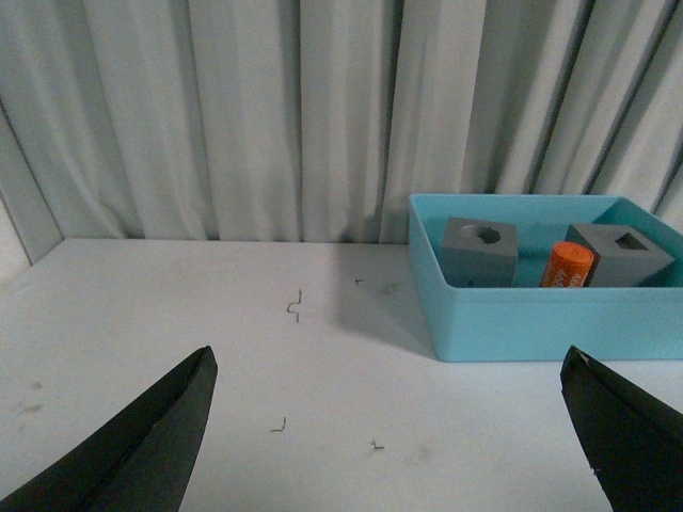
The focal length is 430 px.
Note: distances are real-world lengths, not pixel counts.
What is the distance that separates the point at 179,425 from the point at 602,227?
61.8cm

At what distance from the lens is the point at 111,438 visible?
7.0 centimetres

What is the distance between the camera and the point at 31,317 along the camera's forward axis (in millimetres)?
517

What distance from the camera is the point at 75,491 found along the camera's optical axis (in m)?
0.060

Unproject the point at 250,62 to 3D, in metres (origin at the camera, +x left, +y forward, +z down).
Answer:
(0.111, 0.516, -0.243)

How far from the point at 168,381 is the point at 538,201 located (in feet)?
2.040

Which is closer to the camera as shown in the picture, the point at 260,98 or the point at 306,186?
the point at 260,98

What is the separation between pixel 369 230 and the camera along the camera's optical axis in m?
0.672

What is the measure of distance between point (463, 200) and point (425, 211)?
5.6 centimetres

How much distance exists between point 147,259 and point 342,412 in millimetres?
392

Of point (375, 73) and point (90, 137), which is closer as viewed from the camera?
point (375, 73)

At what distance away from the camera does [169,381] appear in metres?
0.084

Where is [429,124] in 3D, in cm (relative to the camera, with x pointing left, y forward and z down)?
(-11.6, 55.6, -18.0)

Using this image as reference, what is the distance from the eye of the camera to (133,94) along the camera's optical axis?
1.751 ft

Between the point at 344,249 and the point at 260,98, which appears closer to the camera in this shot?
the point at 260,98

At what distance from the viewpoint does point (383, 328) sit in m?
0.511

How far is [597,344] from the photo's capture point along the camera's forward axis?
1.475ft

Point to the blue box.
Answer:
(533, 321)
